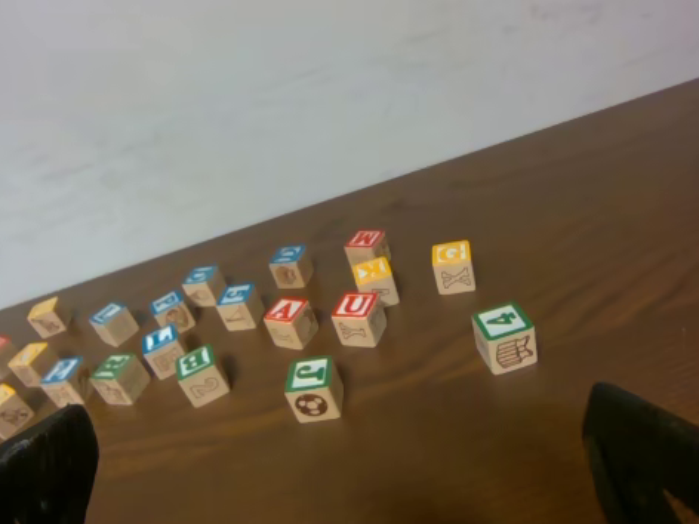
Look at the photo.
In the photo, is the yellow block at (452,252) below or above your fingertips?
Above.
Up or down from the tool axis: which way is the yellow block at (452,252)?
Down.
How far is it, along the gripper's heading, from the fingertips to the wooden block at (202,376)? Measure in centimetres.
22.0 centimetres.
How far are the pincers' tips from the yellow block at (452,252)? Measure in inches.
12.3 inches.
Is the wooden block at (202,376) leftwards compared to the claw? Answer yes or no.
Yes.
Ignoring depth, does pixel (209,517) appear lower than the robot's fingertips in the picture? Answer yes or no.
Yes.
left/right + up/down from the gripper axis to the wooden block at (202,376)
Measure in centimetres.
Left by 9.5 centimetres / down by 15.6 centimetres.
